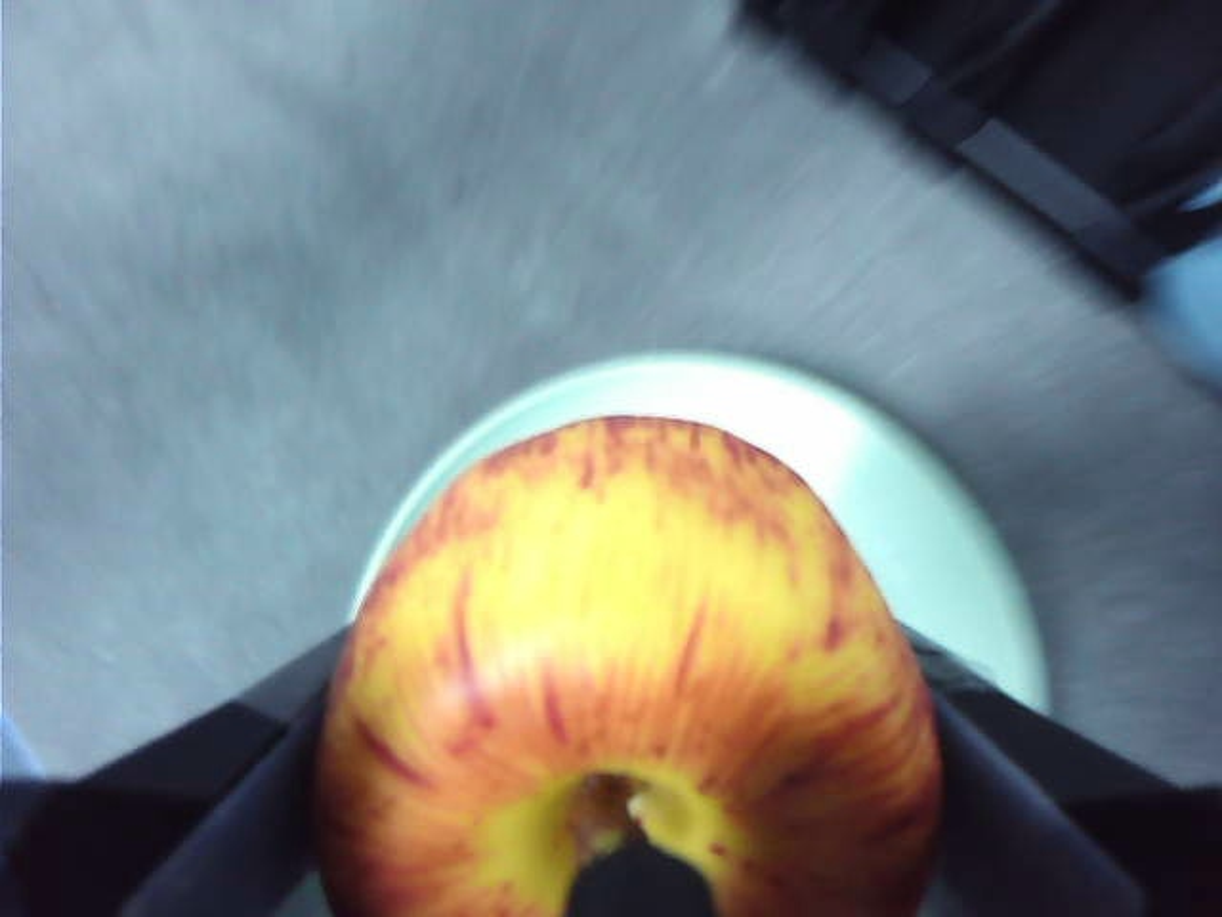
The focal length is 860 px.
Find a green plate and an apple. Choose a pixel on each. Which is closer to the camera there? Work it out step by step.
Green plate: pixel (923, 535), depth ≈ 25.0 cm
Apple: pixel (631, 631), depth ≈ 8.3 cm
Compare the depths: 8.3 < 25.0
Answer: apple
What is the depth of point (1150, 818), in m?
0.082
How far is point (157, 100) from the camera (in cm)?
33.6
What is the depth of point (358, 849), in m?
0.091
